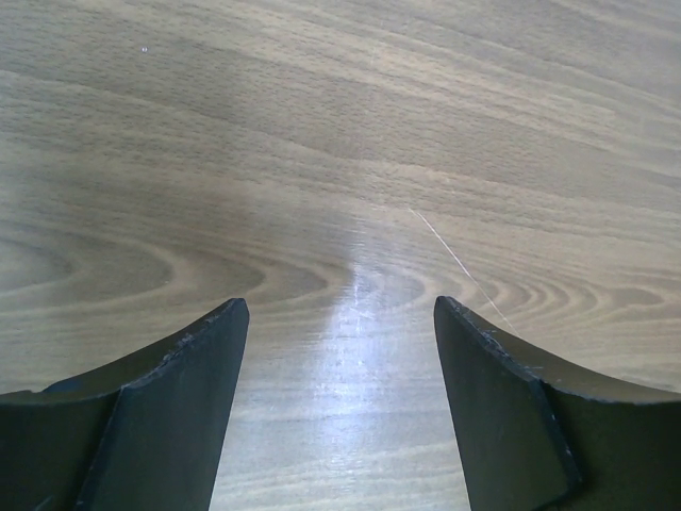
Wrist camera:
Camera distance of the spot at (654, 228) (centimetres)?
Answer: Around 25.6 cm
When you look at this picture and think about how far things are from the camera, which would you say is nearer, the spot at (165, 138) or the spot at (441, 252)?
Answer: The spot at (165, 138)
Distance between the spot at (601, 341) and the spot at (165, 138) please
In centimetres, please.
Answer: Around 25.9 cm
